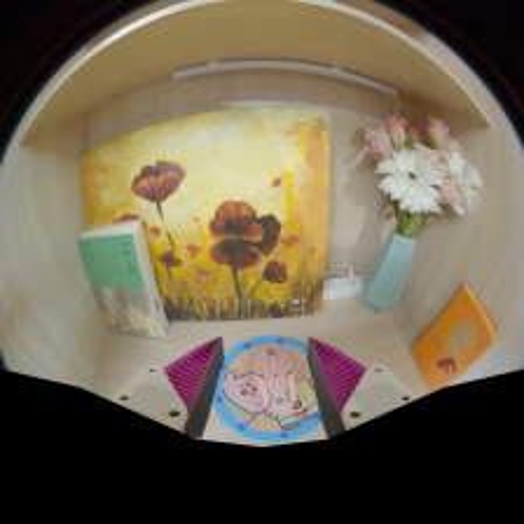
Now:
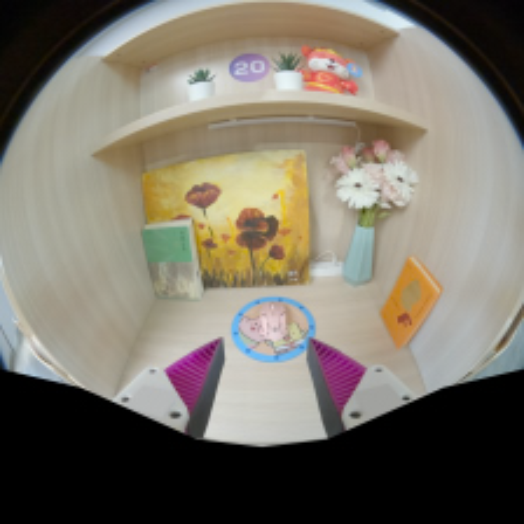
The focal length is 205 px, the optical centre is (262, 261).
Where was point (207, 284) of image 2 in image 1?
[171, 315]
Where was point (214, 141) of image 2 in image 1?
[180, 99]
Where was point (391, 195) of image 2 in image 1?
[457, 197]
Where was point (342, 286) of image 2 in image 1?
[361, 313]
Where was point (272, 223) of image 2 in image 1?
[270, 227]
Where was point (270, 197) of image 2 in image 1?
[268, 184]
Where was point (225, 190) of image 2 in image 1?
[193, 172]
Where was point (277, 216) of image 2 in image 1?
[278, 215]
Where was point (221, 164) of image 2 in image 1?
[187, 130]
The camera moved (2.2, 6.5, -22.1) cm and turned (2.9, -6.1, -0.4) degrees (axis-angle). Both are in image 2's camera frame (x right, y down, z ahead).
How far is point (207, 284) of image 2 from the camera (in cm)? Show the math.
Match in image 1: (171, 315)
Lens distortion: too large to triangulate
Depth ≈ 64.2 cm
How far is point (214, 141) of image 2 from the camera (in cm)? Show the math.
Match in image 1: (180, 99)
Lens distortion: too large to triangulate
Depth ≈ 50.8 cm
